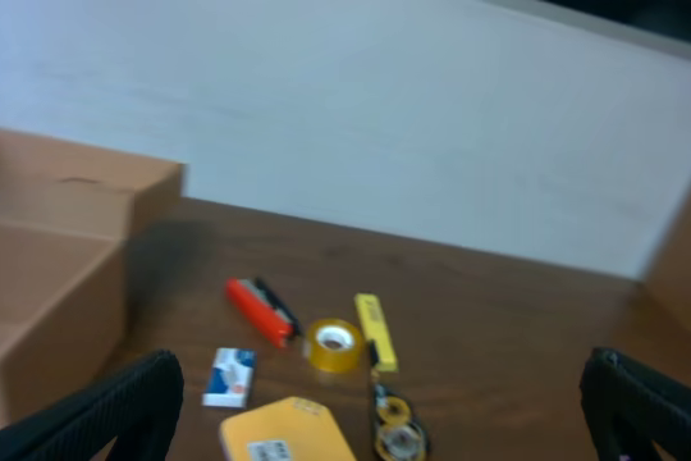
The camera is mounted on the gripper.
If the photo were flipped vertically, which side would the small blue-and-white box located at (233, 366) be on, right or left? Left.
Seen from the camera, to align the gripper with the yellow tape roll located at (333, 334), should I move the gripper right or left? Left.
